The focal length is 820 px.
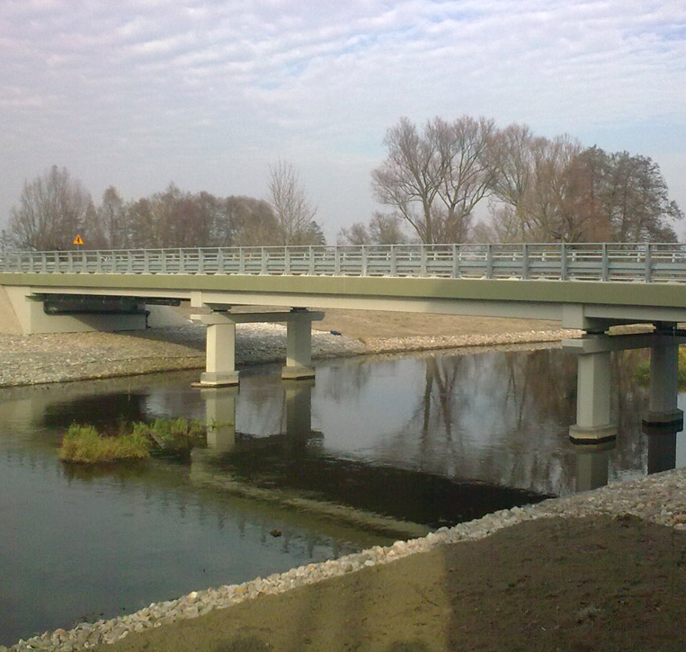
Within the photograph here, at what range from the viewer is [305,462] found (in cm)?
2019

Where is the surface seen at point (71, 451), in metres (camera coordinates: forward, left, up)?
(19.83, 6.59, -3.06)

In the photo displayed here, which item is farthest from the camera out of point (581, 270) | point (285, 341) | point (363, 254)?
point (285, 341)

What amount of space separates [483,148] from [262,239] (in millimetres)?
22881

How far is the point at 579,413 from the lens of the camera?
71.4 feet

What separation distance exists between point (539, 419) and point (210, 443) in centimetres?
1052

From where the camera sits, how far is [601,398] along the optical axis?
71.1ft

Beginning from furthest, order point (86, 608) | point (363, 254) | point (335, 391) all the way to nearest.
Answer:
point (335, 391), point (363, 254), point (86, 608)

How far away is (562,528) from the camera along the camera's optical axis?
453 inches

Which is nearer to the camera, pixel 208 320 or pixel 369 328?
pixel 208 320

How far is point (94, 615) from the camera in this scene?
34.2 ft

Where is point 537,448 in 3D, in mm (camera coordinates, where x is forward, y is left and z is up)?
(21406, -5085, -3201)

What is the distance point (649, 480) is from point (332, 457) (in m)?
8.14

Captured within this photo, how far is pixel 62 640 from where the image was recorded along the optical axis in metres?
8.97

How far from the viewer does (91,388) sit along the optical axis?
3216cm

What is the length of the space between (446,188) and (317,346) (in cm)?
1912

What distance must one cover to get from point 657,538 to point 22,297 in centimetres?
3656

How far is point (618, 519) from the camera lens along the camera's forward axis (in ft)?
38.1

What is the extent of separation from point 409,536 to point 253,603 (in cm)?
537

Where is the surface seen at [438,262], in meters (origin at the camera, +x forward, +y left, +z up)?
(23.96, -2.79, 1.87)

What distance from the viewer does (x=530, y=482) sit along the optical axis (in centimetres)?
1822

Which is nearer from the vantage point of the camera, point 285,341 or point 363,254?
point 363,254

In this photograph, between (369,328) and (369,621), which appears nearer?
(369,621)
